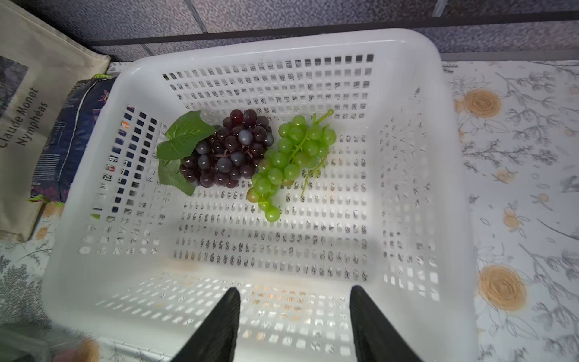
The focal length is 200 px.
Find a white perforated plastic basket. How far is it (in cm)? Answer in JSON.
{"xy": [450, 187], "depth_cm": 14.5}
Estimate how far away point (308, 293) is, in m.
0.24
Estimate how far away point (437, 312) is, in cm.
13.5
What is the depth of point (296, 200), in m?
0.27
